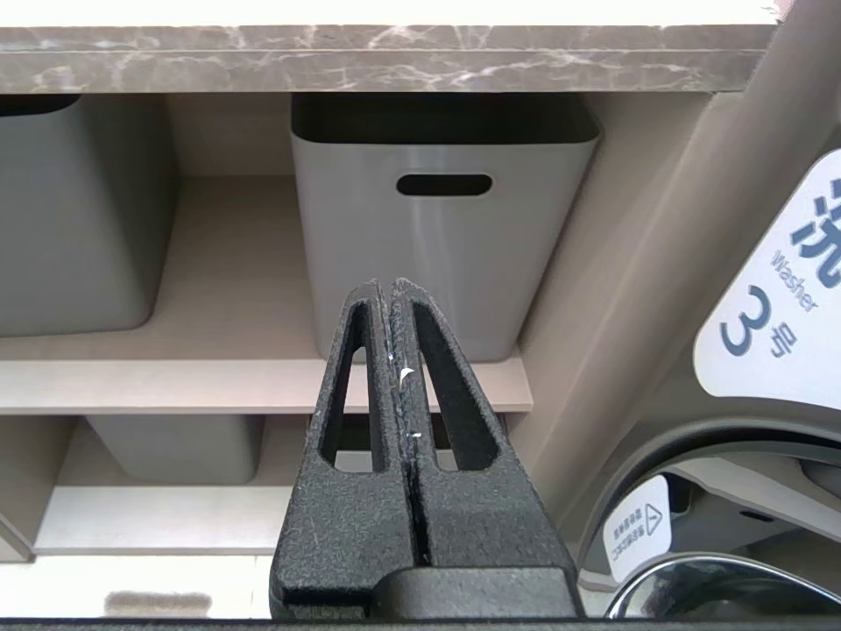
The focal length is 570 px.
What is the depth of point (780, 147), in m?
0.32
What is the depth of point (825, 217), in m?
0.25
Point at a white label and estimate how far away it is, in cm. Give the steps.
Position in the image: (636, 528)
Edges: (621, 501), (657, 555)
Apparent span = sqrt((657 - 621)^2 + (555 - 501)^2) = 65 px
True span: about 4.7 cm
Depth = focal length * true span / apparent span = 570 * 4.7 / 65 = 41.2 cm
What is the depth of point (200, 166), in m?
0.93
